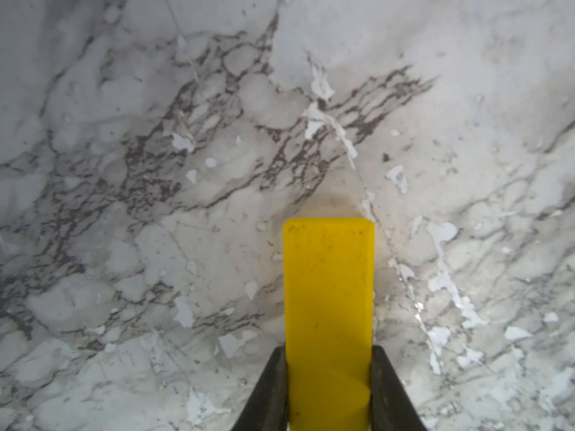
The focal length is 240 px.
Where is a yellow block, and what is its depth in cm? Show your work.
Pixel: (329, 246)
Edge pixels: (285, 324), (371, 324)
Apparent size = 371 - 285 = 86 px
Real size ≈ 2.8 cm
Depth = focal length * real size / apparent size = 240 * 2.8 / 86 = 7.8 cm
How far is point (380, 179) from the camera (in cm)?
8.9
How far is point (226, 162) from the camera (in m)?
0.091
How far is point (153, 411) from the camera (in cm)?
11.0
